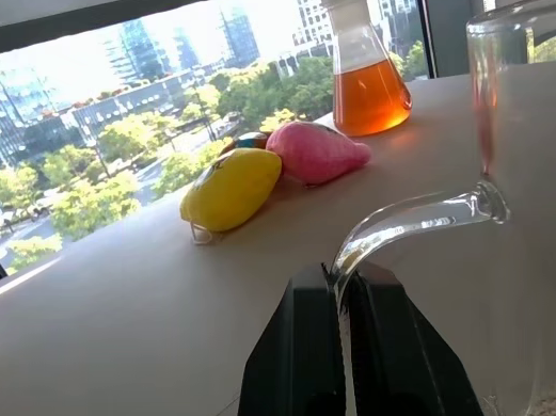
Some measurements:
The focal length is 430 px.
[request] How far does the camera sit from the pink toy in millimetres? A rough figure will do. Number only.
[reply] 387
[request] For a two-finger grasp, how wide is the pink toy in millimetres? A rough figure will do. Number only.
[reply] 54
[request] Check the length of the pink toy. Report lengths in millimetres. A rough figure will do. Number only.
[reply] 83
